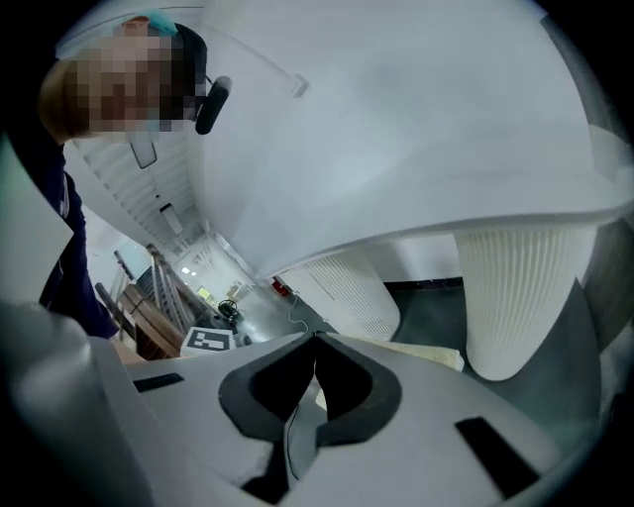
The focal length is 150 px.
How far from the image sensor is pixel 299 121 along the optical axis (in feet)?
1.89

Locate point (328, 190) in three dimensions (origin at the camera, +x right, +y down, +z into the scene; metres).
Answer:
(0.058, -0.361, 0.789)

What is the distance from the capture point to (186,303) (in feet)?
6.45

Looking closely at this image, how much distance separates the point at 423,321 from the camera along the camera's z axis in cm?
69.3

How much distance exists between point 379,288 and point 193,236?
425.8cm

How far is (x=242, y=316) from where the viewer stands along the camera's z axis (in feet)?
9.60

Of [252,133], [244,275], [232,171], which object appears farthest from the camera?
[244,275]

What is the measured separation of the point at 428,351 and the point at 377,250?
65.8 centimetres

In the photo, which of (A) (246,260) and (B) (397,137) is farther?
(A) (246,260)

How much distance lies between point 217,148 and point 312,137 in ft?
3.32

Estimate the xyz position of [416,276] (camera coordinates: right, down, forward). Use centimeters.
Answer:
(61.1, 13.3, 82.1)

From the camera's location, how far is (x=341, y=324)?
2.269ft

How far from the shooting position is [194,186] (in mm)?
1847

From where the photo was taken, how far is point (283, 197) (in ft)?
3.32

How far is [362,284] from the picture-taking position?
0.63 meters

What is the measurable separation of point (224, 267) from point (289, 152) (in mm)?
5016

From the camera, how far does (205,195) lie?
5.918ft

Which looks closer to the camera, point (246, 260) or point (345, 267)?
point (345, 267)

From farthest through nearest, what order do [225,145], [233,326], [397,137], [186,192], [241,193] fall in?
[233,326]
[186,192]
[241,193]
[225,145]
[397,137]

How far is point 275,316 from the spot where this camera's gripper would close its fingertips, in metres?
2.17

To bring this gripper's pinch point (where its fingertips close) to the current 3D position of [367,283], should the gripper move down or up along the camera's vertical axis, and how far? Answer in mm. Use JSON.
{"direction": "down", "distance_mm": 76}

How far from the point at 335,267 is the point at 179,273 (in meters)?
5.20

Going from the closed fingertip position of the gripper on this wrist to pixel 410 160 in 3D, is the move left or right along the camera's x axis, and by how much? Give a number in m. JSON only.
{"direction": "right", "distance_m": 0.371}

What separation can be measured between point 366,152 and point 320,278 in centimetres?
56.8

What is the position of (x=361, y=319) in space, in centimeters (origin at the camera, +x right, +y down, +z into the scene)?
(20.2, 30.1, 65.3)

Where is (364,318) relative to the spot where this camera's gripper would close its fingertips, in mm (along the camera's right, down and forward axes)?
(224, 245, 548)

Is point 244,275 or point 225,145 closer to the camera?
point 225,145
